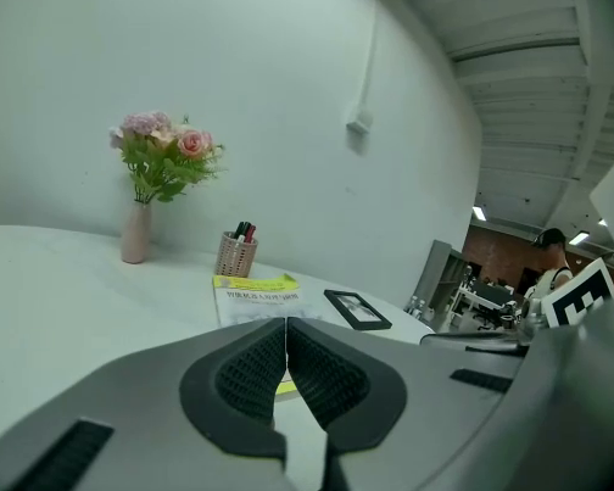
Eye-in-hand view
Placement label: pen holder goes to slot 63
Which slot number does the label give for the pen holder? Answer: Slot 63
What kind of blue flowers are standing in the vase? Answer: The flowers are pink and pale purple, not blue.
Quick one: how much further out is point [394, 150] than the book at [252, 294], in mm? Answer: Approx. 446 millimetres
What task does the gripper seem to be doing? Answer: Possibly reaching for the book on the table.
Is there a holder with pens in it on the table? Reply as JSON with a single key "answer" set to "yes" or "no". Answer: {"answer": "yes"}
